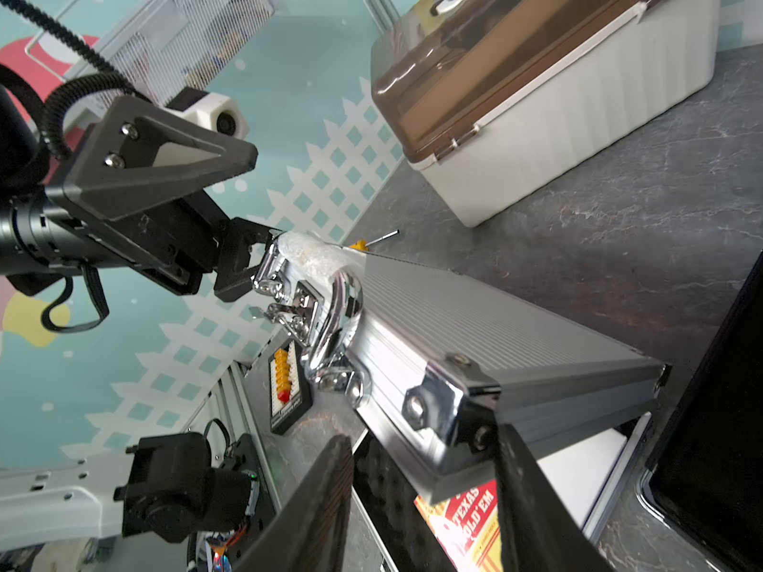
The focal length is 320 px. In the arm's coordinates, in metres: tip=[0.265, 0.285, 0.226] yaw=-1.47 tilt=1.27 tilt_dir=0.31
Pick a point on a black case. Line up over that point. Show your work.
Black case: at (762, 477)
Going straight down, the gripper lands at: (419, 460)
Gap right in the picture ≈ 0.106 m
Gap up in the picture ≈ 0.019 m, ignoring height (the point only appears below the landing spot because of the viewpoint)
Picture right, in the arm's axes = (cos(yaw), sin(yaw)) = (cos(-1.47), sin(-1.47)) = (0.101, -0.995)
Picture up, in the arm's axes = (-sin(yaw), cos(yaw)) = (0.995, 0.101)
Move = gap right × picture right + gap up × picture up = 0.106 × (0.101, -0.995) + 0.019 × (0.995, 0.101) = (0.030, -0.104) m
Target = tip + move = (0.265, 0.285) + (0.030, -0.104) = (0.295, 0.181) m
Length of the move = √(0.030² + (-0.104)²) = 0.108 m
Lined up to begin with (within 0.02 m)? 0.108 ≥ 0.02, so no
